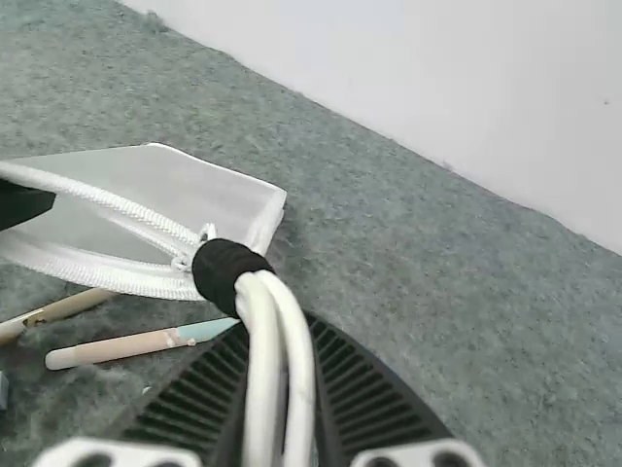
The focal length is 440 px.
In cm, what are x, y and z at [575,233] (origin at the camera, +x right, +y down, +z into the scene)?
(30.3, -0.1, 52.1)

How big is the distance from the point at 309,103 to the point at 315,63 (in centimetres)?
4.8

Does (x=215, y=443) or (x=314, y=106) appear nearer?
(x=215, y=443)

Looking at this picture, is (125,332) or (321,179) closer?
(125,332)

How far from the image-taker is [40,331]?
28.2cm

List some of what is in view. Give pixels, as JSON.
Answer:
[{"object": "pull cord", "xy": [224, 269]}]

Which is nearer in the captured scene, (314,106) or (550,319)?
(550,319)

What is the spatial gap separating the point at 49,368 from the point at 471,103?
0.47 metres

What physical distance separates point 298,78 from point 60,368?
1.407 feet

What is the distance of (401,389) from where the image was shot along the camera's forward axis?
0.09 meters

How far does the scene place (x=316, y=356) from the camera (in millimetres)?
106

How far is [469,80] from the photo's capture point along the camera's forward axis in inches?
19.04

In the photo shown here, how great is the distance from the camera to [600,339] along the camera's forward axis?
42.0 cm

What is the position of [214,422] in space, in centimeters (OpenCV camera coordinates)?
(-2.1, 3.7, 8.6)

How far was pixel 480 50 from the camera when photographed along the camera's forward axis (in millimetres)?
459

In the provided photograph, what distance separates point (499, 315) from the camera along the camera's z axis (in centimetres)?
39.8

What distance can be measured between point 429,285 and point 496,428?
124mm

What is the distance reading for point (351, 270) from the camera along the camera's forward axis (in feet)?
1.25
